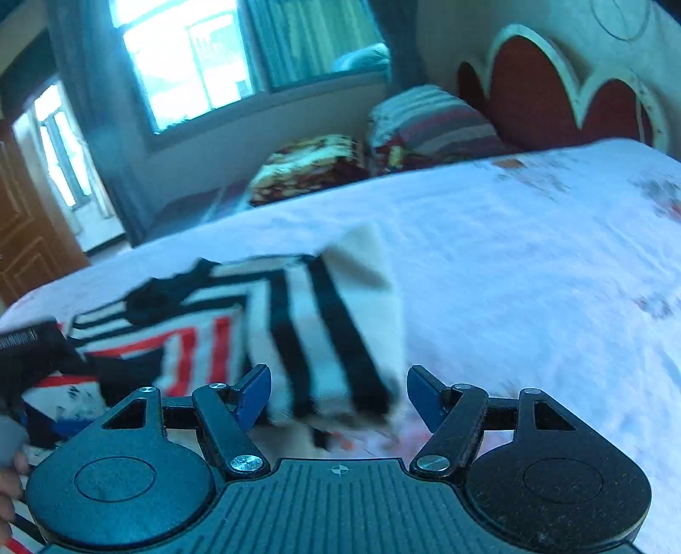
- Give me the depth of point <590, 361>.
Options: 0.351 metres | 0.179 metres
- 0.179 metres
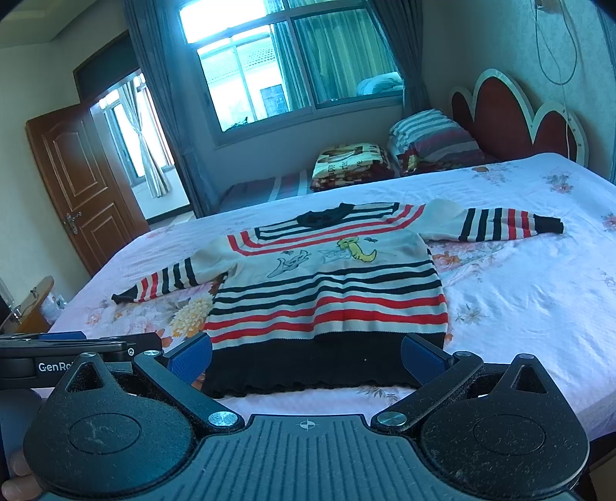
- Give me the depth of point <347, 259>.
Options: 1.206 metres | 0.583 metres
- 0.583 metres
